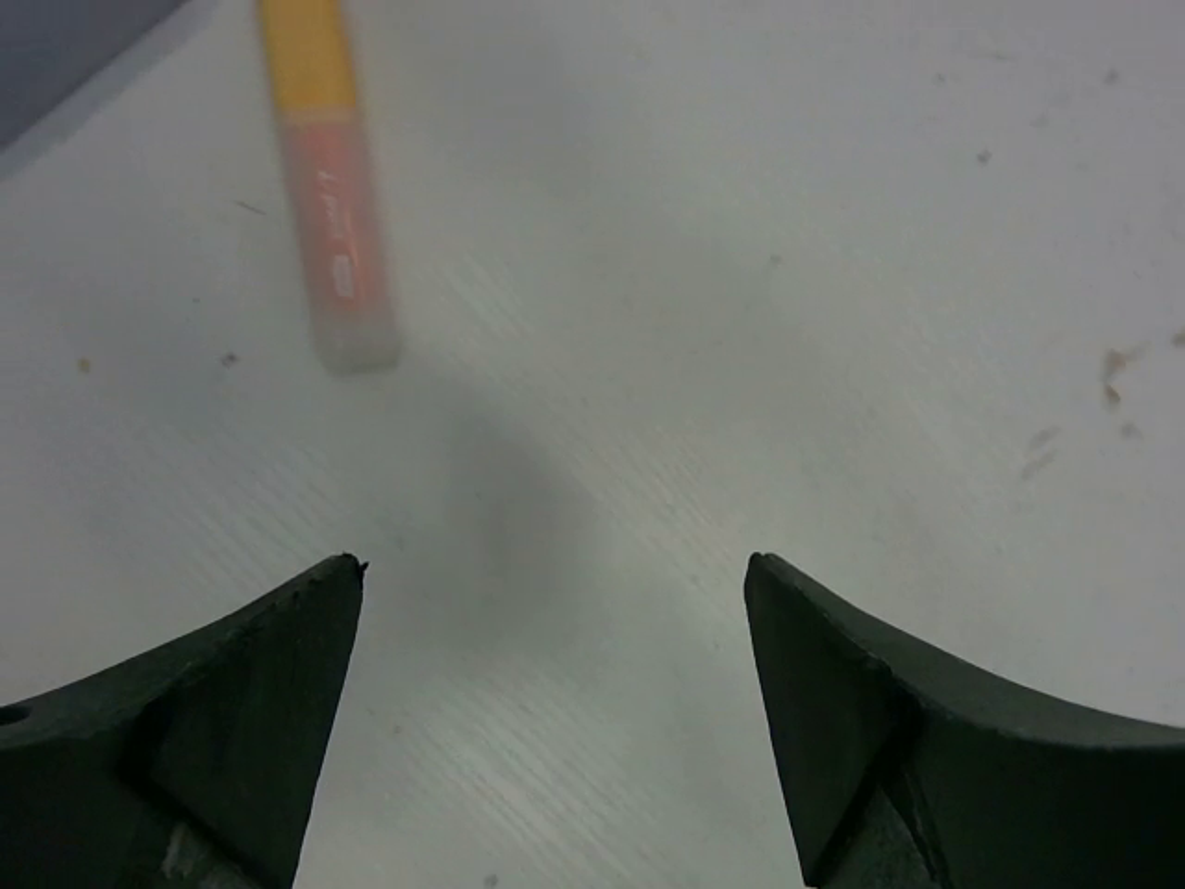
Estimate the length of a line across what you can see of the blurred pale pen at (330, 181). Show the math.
Actual span: about 2.6 cm
Edges: (288, 189), (370, 175)
Span in pixels = sqrt((370 - 288)^2 + (189 - 175)^2) = 83 px
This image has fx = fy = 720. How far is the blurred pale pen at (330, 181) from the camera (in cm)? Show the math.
Distance from the camera = focal length * actual span / span in pixels = 720 * 2.6 / 83 = 22.6 cm
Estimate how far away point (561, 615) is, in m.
0.24
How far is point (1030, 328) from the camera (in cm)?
26.5
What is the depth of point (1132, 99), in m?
0.27
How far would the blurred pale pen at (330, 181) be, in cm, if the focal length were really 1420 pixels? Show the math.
Distance from the camera = focal length * actual span / span in pixels = 1420 * 2.6 / 83 = 44.5 cm
